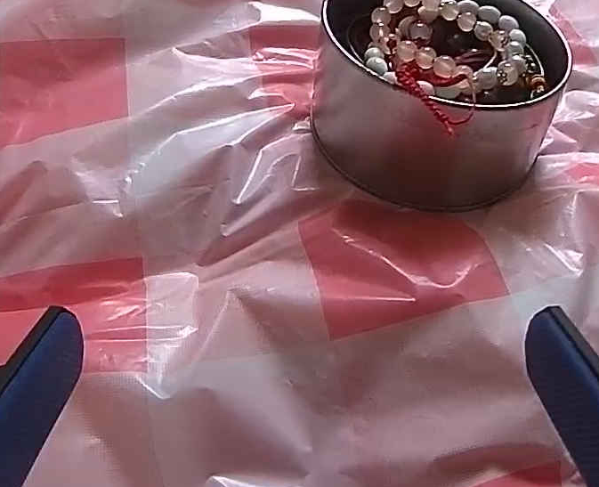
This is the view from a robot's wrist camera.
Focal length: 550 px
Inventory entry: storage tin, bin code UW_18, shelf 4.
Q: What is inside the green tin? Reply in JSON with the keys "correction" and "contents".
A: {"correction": "The tin is silver, not green.", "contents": "beaded bracelets"}
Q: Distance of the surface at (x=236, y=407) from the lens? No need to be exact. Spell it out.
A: fifteen centimetres
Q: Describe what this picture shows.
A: An open silver tin holding beaded bracelets with a red cord sits on a wrinkled, shiny red-and-white checked plastic sheet, with two dark-blue gripper fingers at the lower edges.
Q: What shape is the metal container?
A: It is round, like a short open cylinder.
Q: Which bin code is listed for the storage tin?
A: UW_18
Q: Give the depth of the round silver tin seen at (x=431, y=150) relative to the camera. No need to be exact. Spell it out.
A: eighteen centimetres
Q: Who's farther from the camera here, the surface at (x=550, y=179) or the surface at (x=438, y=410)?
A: the surface at (x=550, y=179)
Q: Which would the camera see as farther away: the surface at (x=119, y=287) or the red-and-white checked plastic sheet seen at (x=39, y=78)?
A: the red-and-white checked plastic sheet seen at (x=39, y=78)
